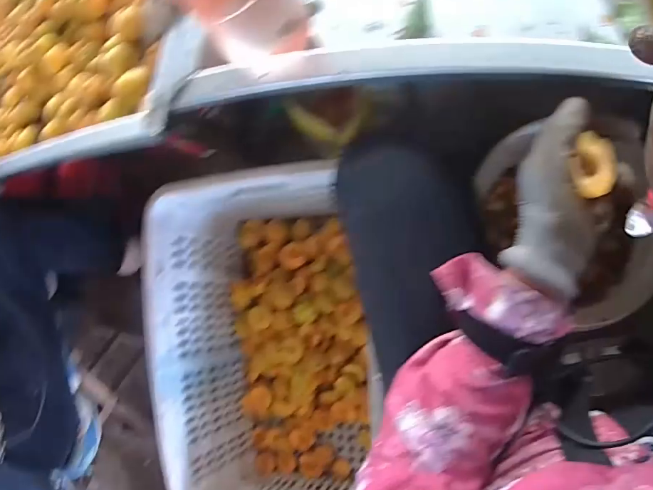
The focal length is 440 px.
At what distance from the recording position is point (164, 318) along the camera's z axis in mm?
626

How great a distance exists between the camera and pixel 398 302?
30.7cm

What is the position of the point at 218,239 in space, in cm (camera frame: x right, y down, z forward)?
(-19.6, -1.2, 77.8)

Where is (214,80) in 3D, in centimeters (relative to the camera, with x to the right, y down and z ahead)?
(-9.9, -13.6, 34.0)

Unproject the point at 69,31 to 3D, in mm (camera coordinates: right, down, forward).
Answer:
(-399, -314, 511)

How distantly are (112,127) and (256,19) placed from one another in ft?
0.680

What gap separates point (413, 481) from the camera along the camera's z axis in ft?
0.859

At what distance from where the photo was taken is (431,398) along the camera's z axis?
0.904 feet

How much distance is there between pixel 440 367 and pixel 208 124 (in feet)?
2.105

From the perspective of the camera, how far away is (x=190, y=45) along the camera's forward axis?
0.402 meters

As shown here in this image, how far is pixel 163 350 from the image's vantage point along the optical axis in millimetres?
619

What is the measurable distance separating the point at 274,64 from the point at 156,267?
40.2 cm

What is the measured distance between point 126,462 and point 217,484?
572mm

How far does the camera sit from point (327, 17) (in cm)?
36.8

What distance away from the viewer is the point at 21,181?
2.361 ft

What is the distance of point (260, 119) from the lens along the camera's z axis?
2.560ft
